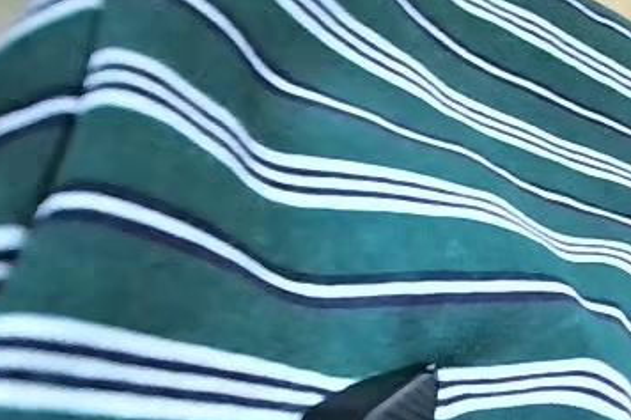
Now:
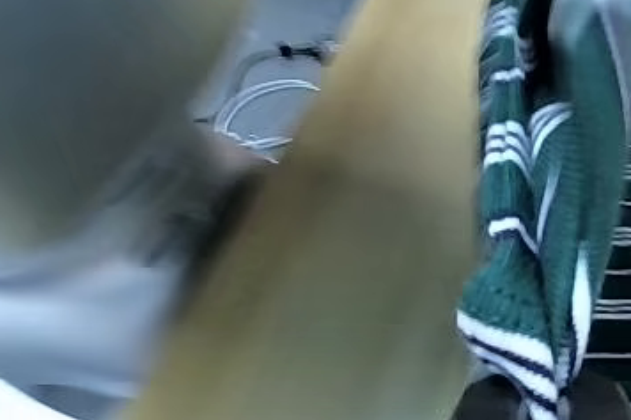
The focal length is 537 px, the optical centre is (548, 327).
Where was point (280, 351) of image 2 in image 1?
out of view
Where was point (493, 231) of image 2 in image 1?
moved
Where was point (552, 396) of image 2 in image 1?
moved
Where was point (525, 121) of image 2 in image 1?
moved
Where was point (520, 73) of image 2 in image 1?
moved
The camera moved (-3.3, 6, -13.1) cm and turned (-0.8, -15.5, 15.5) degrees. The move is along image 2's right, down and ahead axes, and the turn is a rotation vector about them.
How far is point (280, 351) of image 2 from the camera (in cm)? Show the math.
In image 1: out of view, so can't triangulate
Depth by eye ≈ 17.7 cm
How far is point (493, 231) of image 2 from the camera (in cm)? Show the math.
In image 1: it moved, so can't triangulate
Depth by eye ≈ 9.1 cm
